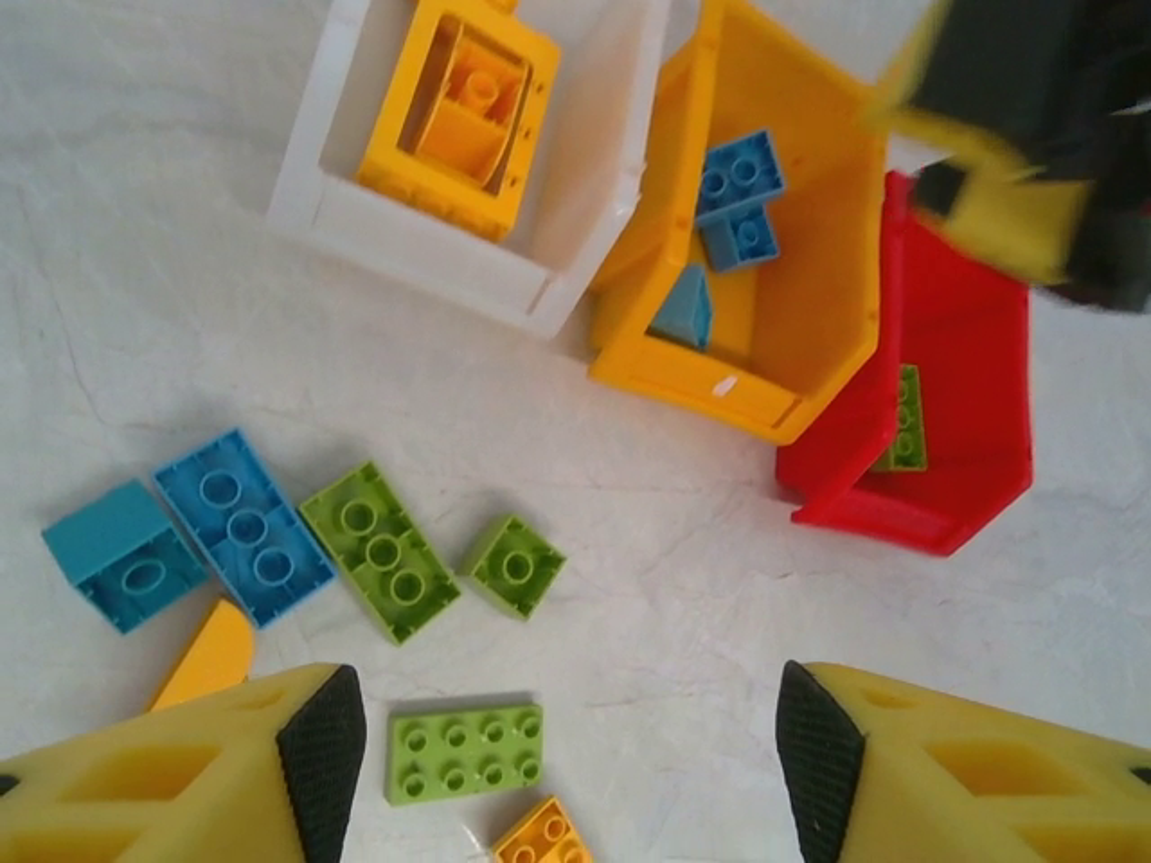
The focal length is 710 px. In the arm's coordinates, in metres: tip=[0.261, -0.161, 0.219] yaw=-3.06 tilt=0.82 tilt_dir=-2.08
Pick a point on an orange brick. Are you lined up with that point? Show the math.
Orange brick: pixel (545, 833)
Spot straight below the gripper: (291, 622)
Offset right in the picture: about 0.097 m
Offset up in the picture: about -0.083 m
Picture right, in the arm's axes = (cos(yaw), sin(yaw)) = (cos(-3.06), sin(-3.06)) = (-0.997, -0.082)
Picture up, in the arm's axes = (-sin(yaw), cos(yaw)) = (0.082, -0.997)
Move = offset right * picture right + offset up * picture up = 0.097 * (-0.997, -0.082) + (-0.083) * (0.082, -0.997) = (-0.104, 0.075) m
Target = tip + move = (0.261, -0.161) + (-0.104, 0.075) = (0.157, -0.086) m
Distance to move = sqrt((-0.104)^2 + 0.075^2) = 0.128 m
Lined up (within 0.02 m)? 0.128 >= 0.02, so no
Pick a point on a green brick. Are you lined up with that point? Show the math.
Green brick: pixel (464, 752)
Spot straight below the gripper: (291, 622)
Offset right in the picture: about 0.066 m
Offset up in the picture: about -0.052 m
Picture right, in the arm's axes = (cos(yaw), sin(yaw)) = (cos(-3.06), sin(-3.06)) = (-0.997, -0.082)
Picture up, in the arm's axes = (-sin(yaw), cos(yaw)) = (0.082, -0.997)
Move = offset right * picture right + offset up * picture up = 0.066 * (-0.997, -0.082) + (-0.052) * (0.082, -0.997) = (-0.070, 0.046) m
Target = tip + move = (0.261, -0.161) + (-0.070, 0.046) = (0.191, -0.115) m
Distance to move = sqrt((-0.070)^2 + 0.046^2) = 0.084 m
Lined up (within 0.02 m)? 0.084 >= 0.02, so no
